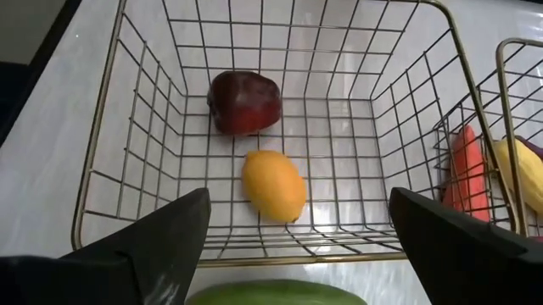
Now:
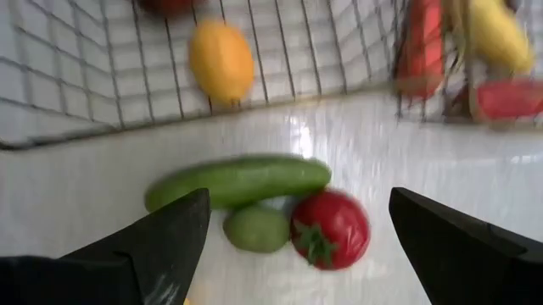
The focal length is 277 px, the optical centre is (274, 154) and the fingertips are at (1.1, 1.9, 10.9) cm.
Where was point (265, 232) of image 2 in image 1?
out of view
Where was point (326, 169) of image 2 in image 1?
[363, 301]
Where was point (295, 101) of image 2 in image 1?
[339, 231]
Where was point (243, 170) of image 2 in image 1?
[285, 299]
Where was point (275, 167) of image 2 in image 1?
[317, 301]
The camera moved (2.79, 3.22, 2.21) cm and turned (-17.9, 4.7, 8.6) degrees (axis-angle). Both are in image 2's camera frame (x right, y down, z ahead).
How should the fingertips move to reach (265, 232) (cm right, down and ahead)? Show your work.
Match in image 1: out of view, so can't triangulate
Depth ≈ 23.7 cm
Right of the camera = (x − centre x) × depth ÷ focal length = (265 − 274) × 23.7 ÷ 277 = -0.8 cm
Down from the camera = (y − centre y) × depth ÷ focal length = (232 − 154) × 23.7 ÷ 277 = 6.7 cm
Offset = (right, down, depth) − fingertips = (-0.8, 6.7, 23.7) − (1.1, 1.9, 10.9) = (-1.9, 4.8, 12.8) cm
Between the fingers? no
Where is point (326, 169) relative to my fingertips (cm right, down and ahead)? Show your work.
Match in image 1: (363, 301)
Lens distortion: too large to triangulate
Depth ≈ 25.8 cm
Right of the camera = (x − centre x) × depth ÷ focal length = (326 − 274) × 25.8 ÷ 277 = 4.8 cm
Down from the camera = (y − centre y) × depth ÷ focal length = (169 − 154) × 25.8 ÷ 277 = 1.4 cm
Offset = (right, down, depth) − fingertips = (4.8, 1.4, 25.8) − (1.1, 1.9, 10.9) = (3.7, -0.5, 14.9) cm
Between the fingers? no
